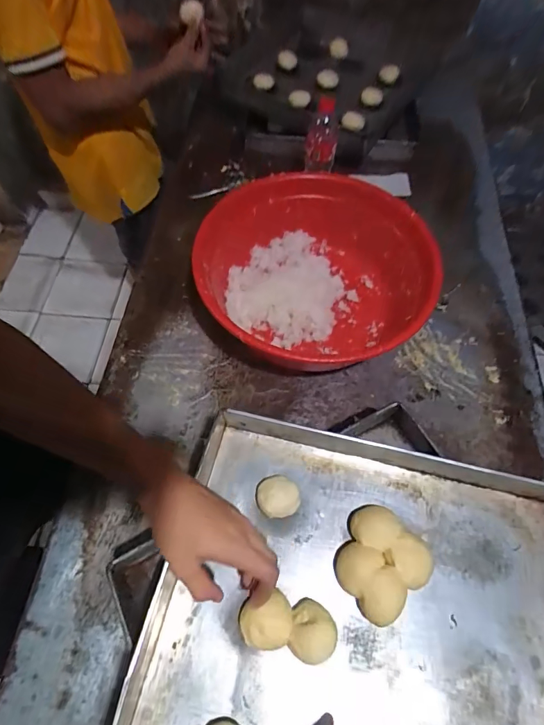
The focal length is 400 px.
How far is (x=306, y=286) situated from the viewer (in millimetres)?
780

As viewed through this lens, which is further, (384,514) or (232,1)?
(232,1)

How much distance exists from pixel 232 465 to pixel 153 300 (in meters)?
0.425

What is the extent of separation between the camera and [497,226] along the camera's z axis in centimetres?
119.6

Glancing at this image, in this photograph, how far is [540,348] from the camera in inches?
69.16

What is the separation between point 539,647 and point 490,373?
454 mm

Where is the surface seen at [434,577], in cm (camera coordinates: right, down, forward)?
(20.1, 26.6, 49.8)

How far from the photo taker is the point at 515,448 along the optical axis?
72.0cm

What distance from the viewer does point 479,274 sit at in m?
0.874

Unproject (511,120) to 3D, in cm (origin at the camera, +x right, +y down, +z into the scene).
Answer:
(91.9, -92.7, 154.6)

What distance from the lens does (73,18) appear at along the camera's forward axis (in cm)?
81.6

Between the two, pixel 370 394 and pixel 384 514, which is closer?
pixel 384 514

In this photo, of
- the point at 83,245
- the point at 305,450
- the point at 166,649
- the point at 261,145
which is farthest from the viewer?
the point at 83,245

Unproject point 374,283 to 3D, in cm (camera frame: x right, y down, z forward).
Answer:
(21.9, -16.8, 86.1)

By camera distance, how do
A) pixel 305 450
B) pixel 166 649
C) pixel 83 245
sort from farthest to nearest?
pixel 83 245 > pixel 305 450 > pixel 166 649

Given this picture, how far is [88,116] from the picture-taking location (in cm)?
84.7

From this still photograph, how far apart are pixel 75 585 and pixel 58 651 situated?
0.080 metres

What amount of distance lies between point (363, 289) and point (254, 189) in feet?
1.002

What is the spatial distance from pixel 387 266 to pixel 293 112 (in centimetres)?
49.5

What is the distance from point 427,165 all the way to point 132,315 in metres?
0.806

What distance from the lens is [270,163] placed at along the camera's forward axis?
1056 millimetres

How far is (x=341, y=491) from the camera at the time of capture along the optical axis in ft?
1.784

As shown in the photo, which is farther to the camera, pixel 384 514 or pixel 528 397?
pixel 528 397
